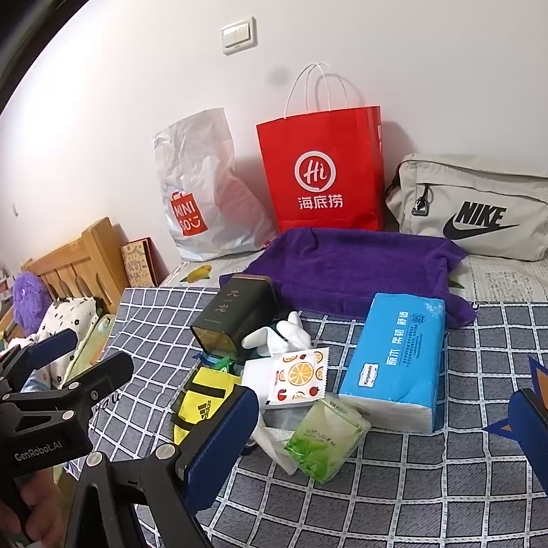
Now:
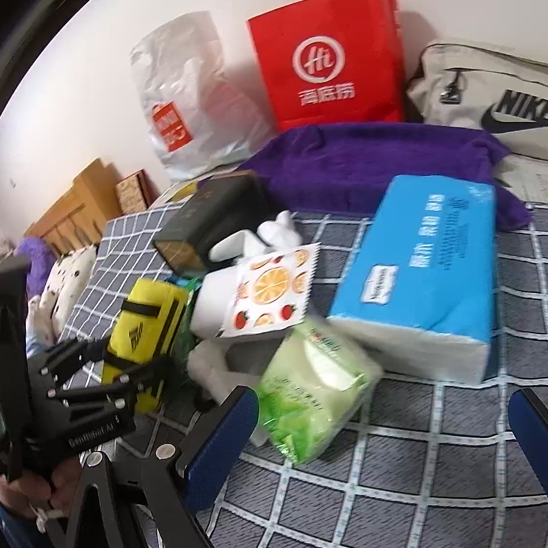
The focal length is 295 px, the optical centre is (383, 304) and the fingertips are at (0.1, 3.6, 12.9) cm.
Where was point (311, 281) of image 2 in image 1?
[326, 372]
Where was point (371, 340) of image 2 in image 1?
[363, 407]
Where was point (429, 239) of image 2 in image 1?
[397, 346]
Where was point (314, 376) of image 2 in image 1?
[331, 428]
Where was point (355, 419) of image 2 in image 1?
[353, 456]
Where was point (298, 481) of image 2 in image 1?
[318, 495]
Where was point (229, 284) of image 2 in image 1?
[267, 369]
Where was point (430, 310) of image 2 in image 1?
[397, 390]
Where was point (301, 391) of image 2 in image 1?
[323, 436]
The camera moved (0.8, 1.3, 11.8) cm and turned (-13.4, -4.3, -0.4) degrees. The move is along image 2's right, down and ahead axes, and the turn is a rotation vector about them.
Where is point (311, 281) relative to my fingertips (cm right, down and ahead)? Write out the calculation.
Match in image 1: (326, 372)
Lens distortion: small
Corrected for the turn = (326, 372) rotated by (13.4, 4.3, 0.4) degrees = (350, 301)
Parallax in x = 350 − 311 = 39 px
Pixels from centre = 350 − 383 = -33 px
Depth = (focal length × move right − pixels from centre × move ahead) ÷ parallax = (295 × 0.8 − (-33) × 11.8) ÷ 39 = (236 − (-389.4)) ÷ 39 = 625.4 ÷ 39 = 16.0 cm
Right of the camera = (x − centre x) × depth ÷ focal length = (311 − 383) × 16.0 ÷ 295 = -3.9 cm
Down from the camera = (y − centre y) × depth ÷ focal length = (281 − 304) × 16.0 ÷ 295 = -1.2 cm
Offset = (right, down, depth) − fingertips = (-3.9, -1.2, 16.0) − (0.1, 3.6, 12.9) = (-4.0, -4.8, 3.1) cm
Between the fingers? no
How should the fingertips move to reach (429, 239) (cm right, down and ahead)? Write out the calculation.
Match in image 1: (397, 346)
Lens distortion: small
Corrected for the turn = (397, 346) rotated by (13.4, 4.3, 0.4) degrees = (419, 277)
Parallax in y = 277 − 239 = 38 px
Pixels from centre = 277 − 304 = -27 px
Depth = (focal length × move down − pixels from centre × move ahead) ÷ parallax = (295 × 1.3 − (-27) × 11.8) ÷ 38 = (383.5 − (-318.6)) ÷ 38 = 702.1 ÷ 38 = 18.5 cm
Right of the camera = (x − centre x) × depth ÷ focal length = (429 − 383) × 18.5 ÷ 295 = 2.9 cm
Down from the camera = (y − centre y) × depth ÷ focal length = (239 − 304) × 18.5 ÷ 295 = -4.1 cm
Offset = (right, down, depth) − fingertips = (2.9, -4.1, 18.5) − (0.1, 3.6, 12.9) = (2.8, -7.7, 5.6) cm
Between the fingers? no
